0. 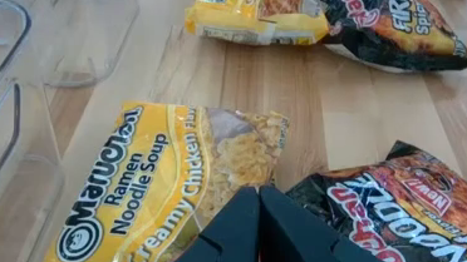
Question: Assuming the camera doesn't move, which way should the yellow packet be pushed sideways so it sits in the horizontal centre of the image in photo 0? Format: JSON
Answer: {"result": "right"}

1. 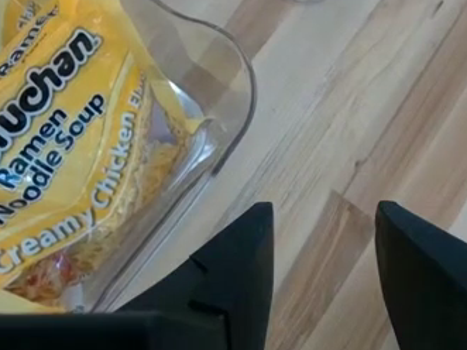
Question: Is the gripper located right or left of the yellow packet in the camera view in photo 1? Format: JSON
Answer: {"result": "right"}

